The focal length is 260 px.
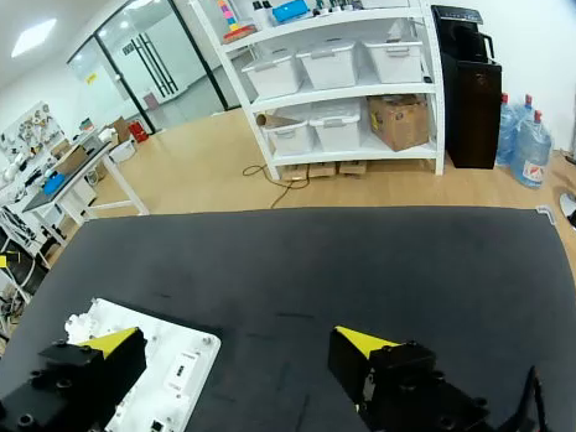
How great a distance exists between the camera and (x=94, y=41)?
2251mm

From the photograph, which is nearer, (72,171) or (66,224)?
(72,171)

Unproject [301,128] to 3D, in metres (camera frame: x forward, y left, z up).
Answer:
(1.494, -0.091, 0.520)

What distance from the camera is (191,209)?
5.919ft

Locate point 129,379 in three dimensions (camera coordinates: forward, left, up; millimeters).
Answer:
(73, 60, -63)

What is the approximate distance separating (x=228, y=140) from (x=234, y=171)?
0.641 metres

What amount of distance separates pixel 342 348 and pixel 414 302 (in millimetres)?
203

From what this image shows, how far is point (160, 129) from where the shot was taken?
135.21 inches

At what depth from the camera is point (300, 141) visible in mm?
1566

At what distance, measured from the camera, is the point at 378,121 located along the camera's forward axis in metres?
1.423

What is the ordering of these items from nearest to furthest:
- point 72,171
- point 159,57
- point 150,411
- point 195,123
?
point 150,411 → point 72,171 → point 159,57 → point 195,123

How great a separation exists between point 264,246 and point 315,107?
139.4 cm

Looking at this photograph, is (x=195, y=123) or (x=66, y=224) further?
(x=195, y=123)

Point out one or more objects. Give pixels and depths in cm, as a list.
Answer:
- board (181,367): 23.8 cm

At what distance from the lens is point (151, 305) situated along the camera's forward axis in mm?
353

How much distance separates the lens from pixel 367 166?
161.5 cm

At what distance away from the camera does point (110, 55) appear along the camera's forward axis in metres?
2.461

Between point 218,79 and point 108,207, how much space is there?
1977 millimetres
